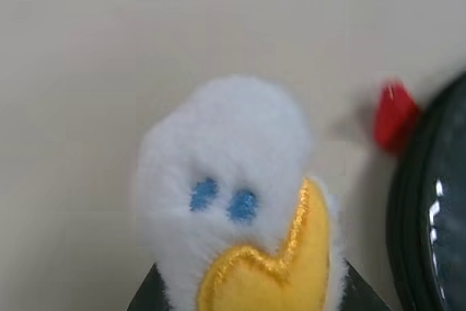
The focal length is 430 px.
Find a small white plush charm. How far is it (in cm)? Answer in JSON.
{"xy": [239, 221], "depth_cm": 6.4}
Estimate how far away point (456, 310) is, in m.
0.122
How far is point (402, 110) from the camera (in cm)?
16.1
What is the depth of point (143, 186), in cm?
6.8
